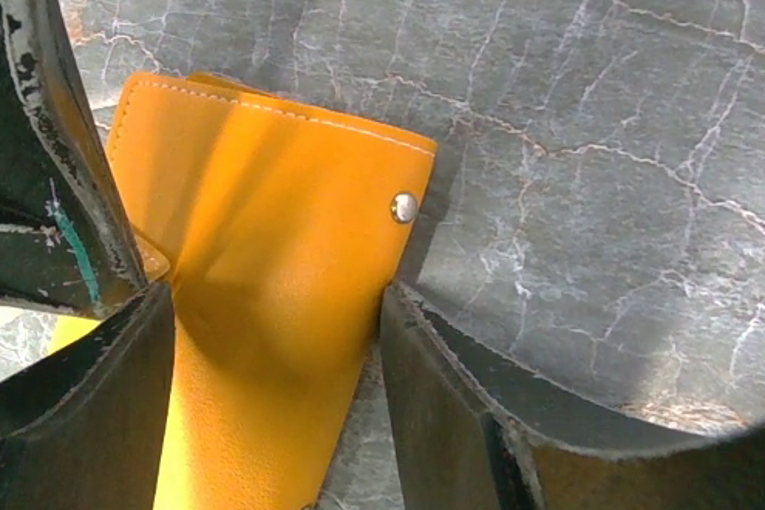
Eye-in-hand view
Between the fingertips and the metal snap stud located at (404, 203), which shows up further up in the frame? the metal snap stud located at (404, 203)
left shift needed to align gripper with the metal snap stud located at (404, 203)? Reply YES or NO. NO
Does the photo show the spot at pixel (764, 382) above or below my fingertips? below
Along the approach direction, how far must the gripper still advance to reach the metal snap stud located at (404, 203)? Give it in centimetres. 1.2 centimetres
